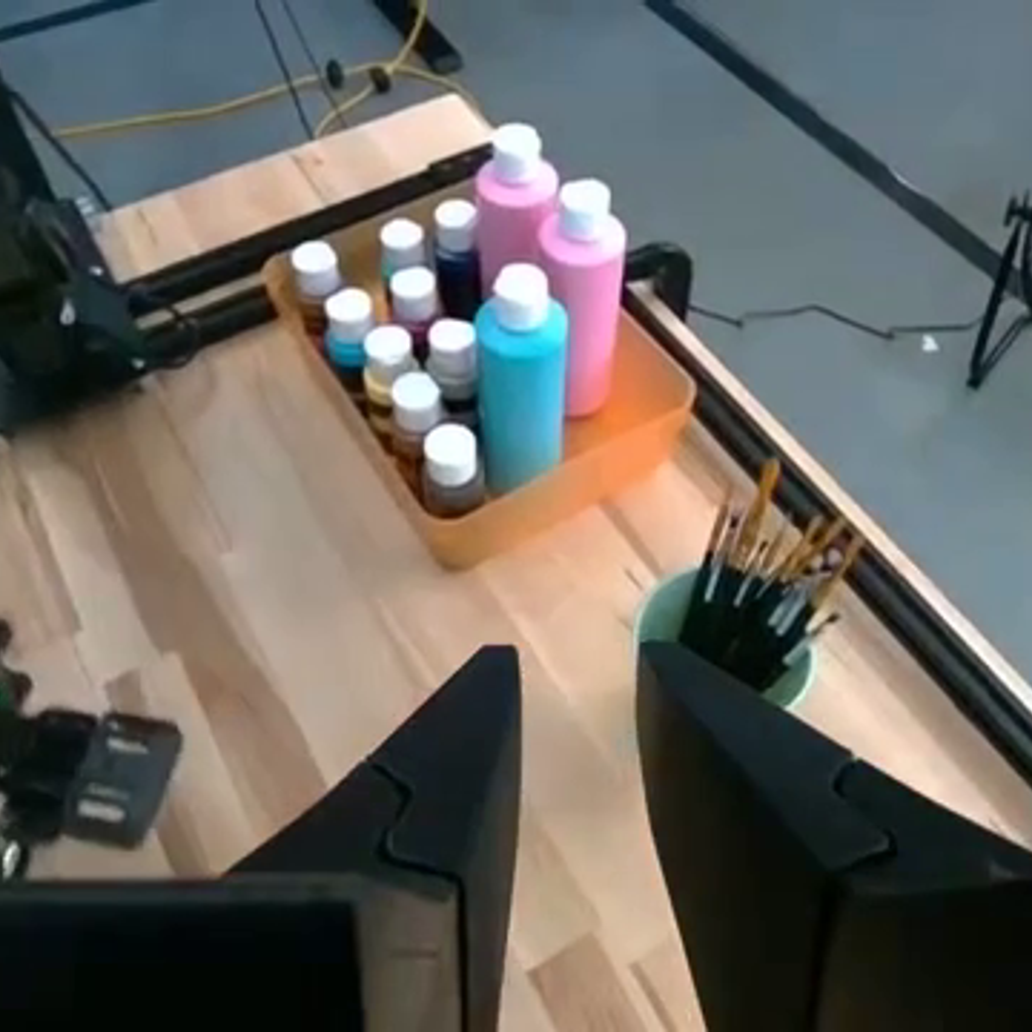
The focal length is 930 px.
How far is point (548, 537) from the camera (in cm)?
57.8
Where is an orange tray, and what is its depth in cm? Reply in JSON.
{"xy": [614, 442], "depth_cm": 53.9}
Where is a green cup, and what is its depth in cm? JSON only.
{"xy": [666, 603], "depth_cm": 44.4}
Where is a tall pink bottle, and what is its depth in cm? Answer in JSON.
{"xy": [583, 230], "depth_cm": 51.4}
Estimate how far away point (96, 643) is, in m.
0.541
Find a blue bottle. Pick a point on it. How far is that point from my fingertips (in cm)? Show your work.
Where the fingertips would meet: at (589, 674), depth ≈ 10.9 cm
Blue bottle: at (520, 316), depth ≈ 47.2 cm
Ahead = object depth − fingertip depth = 47.2 − 10.9 = 36.3 cm
Right of the fingertips ≈ 0.0 cm
Down from the fingertips ≈ -12.0 cm
Straight-line distance = √(ahead² + right² + down²) = √(36.3² + 0.0² + (-12.0)²) = 38.2 cm
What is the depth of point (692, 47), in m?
2.402
